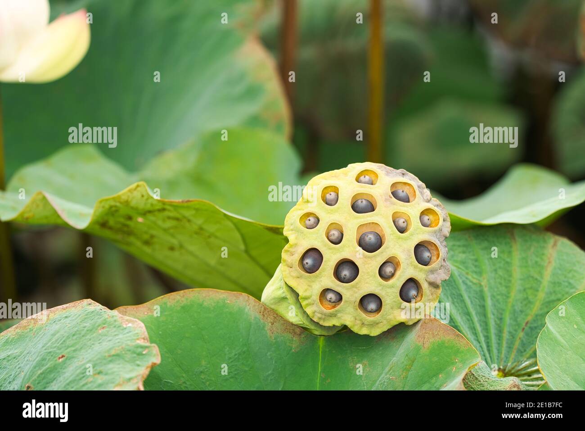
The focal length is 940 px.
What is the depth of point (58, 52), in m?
0.80
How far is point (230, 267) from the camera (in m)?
0.70
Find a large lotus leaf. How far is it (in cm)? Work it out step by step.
Pixel: (290, 351)
Opposite edges: (117, 310), (474, 362)
Apparent size = sqrt((474 - 117)**2 + (362 - 310)**2) = 361 px
True size ~ 21.5 cm
Distance = focal length * true size / apparent size = 940 * 21.5 / 361 = 56.0 cm
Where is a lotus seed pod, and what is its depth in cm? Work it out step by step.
Pixel: (365, 261)
Opposite edges: (321, 324), (411, 174)
Apparent size = sqrt((411 - 321)**2 + (324 - 174)**2) = 175 px
True size ~ 9.9 cm
Distance = focal length * true size / apparent size = 940 * 9.9 / 175 = 53.2 cm
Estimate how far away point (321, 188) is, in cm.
54.0
